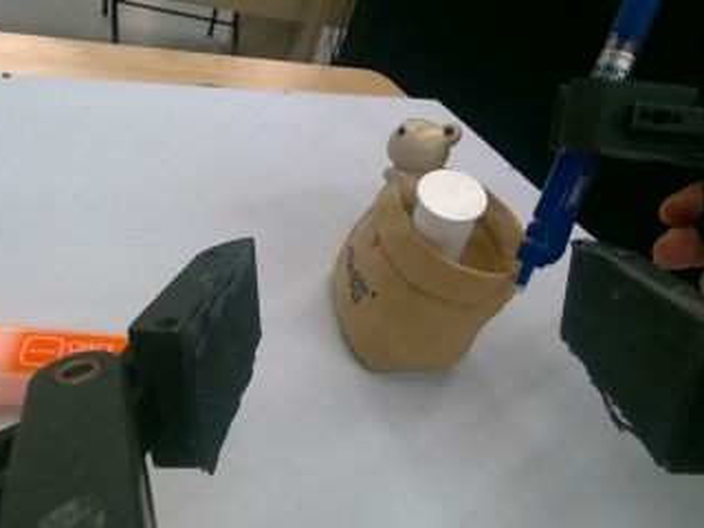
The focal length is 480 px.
The segment joining the white cylinder at [447, 210] and the tan cloth pouch at [414, 298] has a length of 0.041 meters.
Measured from the camera, the tan cloth pouch at [414, 298] is 0.197 meters away.
Looking through the camera, the white cylinder at [447, 210] is about 0.176 meters away.
Measured point to point, the surface at [493, 119] and the surface at [148, 185] are 1.010 meters apart.
Of the surface at [212, 403] and the surface at [540, 29], the more remote from the camera is the surface at [540, 29].
The camera is separated from the surface at [148, 185] by 0.270 meters.
The depth at the surface at [493, 53] is 1.098 meters.
